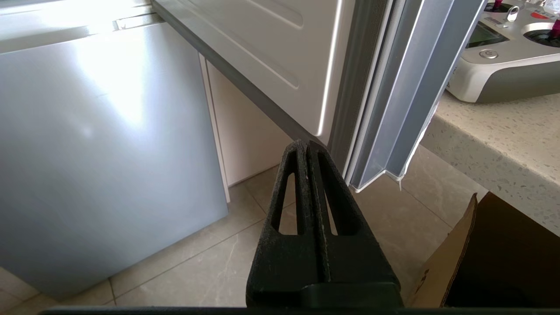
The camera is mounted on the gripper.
<question>Which one's further back, the door at x=341, y=87 or pixel x=82, y=141?</question>
<answer>Pixel x=82, y=141.</answer>
<question>Depth reading at the grey controller at x=503, y=56 in cm?</question>
<answer>26.9cm.</answer>
<question>What distance separates the speckled stone counter at x=503, y=144 from the camera in cm?</question>
<answer>24.8cm.</answer>
<question>How far off is pixel x=485, y=258 from whoever took this picture in cm?</question>
<answer>81.1cm.</answer>
<question>50cm — is pixel x=453, y=238 closer than that to the camera? Yes or no?</question>
<answer>No.</answer>
<question>I'd like to know the distance between the grey controller at x=503, y=56 and the speckled stone counter at x=503, y=144. In cm, please.</question>
<answer>9.0cm.</answer>
<question>Does pixel x=469, y=263 lie beyond 50cm of the camera? Yes or no?</question>
<answer>Yes.</answer>
<question>how about pixel x=346, y=99, is it farther than 30cm from the camera
Yes or no?</question>
<answer>No.</answer>
